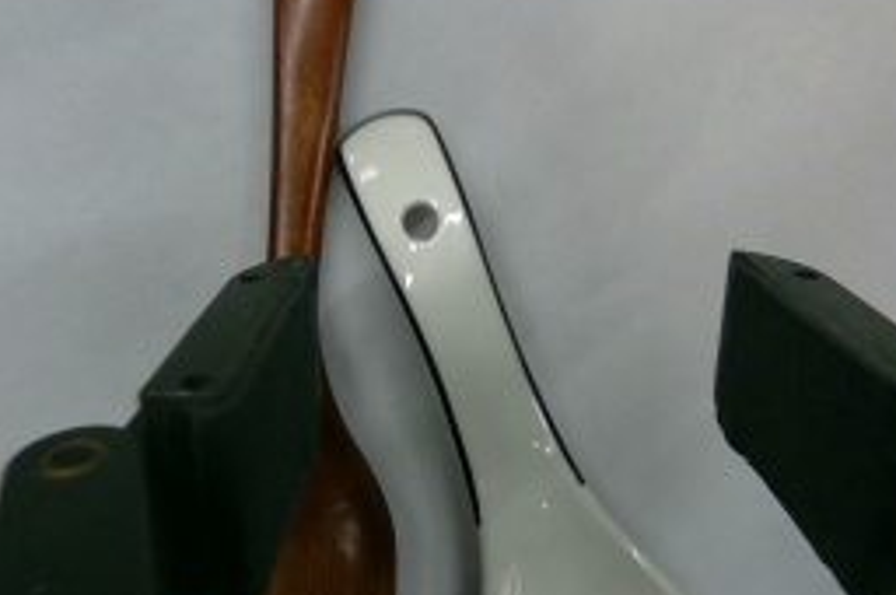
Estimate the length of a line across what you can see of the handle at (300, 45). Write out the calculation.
True span: about 1.2 cm
Edge pixels: (273, 43), (346, 49)
Apparent span = sqrt((346 - 273)^2 + (49 - 43)^2) = 73 px
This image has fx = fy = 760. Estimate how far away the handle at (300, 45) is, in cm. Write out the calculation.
Depth = focal length * true span / apparent span = 760 * 1.2 / 73 = 12.5 cm
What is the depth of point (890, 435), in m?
0.069
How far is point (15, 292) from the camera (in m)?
0.125
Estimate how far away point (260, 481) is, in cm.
7.2
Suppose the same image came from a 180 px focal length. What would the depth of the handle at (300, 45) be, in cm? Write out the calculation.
Depth = focal length * true span / apparent span = 180 * 1.2 / 73 = 3.0 cm
